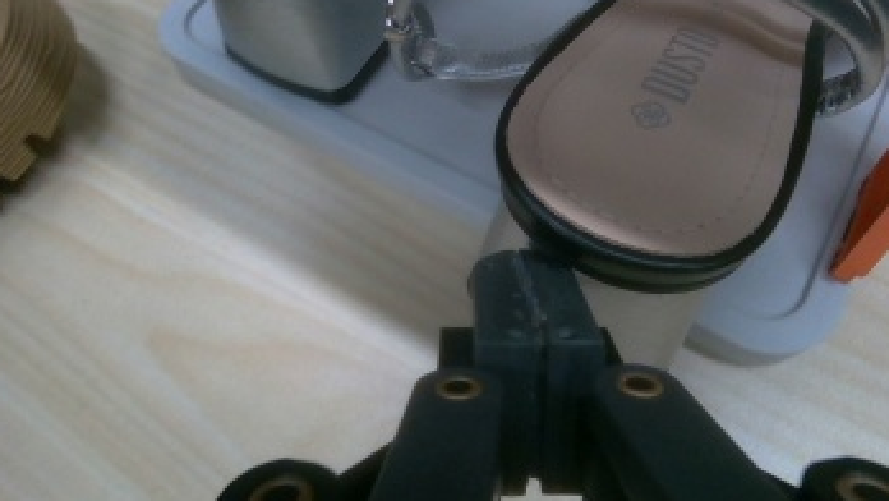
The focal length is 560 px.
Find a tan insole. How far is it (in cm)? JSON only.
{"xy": [652, 118], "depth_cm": 9.7}
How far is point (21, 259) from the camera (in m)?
0.18
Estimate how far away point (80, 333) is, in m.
0.17
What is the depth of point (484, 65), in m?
0.18
